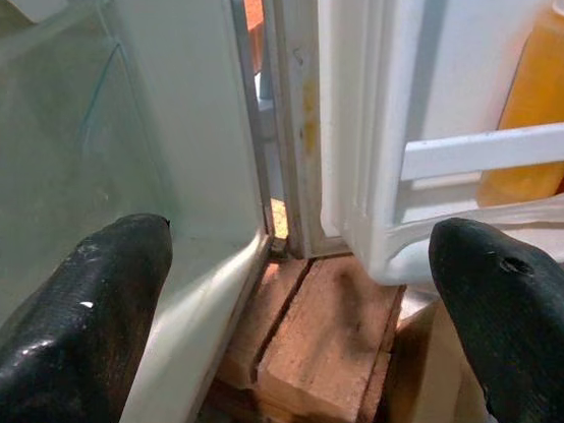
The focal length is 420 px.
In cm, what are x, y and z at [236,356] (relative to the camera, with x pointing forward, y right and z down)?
(37.3, -4.1, 13.2)

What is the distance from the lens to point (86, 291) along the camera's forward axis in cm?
6.3

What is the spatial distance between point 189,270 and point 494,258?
1.061ft

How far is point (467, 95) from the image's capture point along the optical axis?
0.29 metres

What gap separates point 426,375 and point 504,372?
1.456 ft

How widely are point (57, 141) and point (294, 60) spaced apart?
0.550 ft

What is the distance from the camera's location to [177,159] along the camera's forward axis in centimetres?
36.2

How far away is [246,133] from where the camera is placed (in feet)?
1.08

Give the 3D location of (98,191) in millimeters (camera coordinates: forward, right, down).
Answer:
(316, -142, -15)

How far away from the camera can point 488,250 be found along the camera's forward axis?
0.08 meters

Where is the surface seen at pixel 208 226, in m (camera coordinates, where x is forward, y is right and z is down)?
(0.404, -0.072, 0.015)

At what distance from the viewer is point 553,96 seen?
9.54 inches

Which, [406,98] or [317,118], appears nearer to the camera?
[406,98]

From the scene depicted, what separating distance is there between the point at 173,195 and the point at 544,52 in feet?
1.01

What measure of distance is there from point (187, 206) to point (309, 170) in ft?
0.45

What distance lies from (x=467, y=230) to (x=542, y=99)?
21.0cm

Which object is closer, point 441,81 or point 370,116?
point 370,116

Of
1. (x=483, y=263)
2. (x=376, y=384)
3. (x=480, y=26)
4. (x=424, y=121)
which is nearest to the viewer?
(x=483, y=263)

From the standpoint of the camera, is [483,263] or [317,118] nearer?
[483,263]

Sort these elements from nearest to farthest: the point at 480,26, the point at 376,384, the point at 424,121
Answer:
the point at 480,26 → the point at 424,121 → the point at 376,384

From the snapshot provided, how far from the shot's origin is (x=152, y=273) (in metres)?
0.09

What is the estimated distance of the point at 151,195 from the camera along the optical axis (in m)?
0.38

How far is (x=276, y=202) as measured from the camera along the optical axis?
39.6 centimetres
